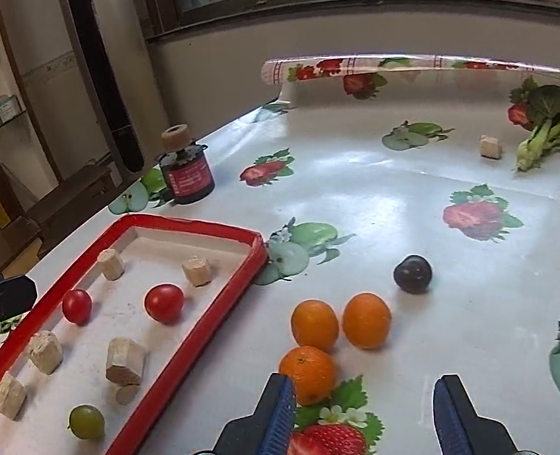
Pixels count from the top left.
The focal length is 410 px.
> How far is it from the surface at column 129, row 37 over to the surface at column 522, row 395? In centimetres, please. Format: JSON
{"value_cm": 210.9}
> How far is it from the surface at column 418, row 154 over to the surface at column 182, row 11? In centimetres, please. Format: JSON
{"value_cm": 202.6}
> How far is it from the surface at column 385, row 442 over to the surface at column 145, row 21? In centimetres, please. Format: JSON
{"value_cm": 227.9}
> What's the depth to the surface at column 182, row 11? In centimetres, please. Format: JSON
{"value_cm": 198.8}
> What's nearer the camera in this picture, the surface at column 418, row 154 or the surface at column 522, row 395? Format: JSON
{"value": "surface at column 522, row 395"}
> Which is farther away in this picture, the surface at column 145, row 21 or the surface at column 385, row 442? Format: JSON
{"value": "surface at column 145, row 21"}
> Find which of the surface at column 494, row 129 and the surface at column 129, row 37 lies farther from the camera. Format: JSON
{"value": "surface at column 129, row 37"}
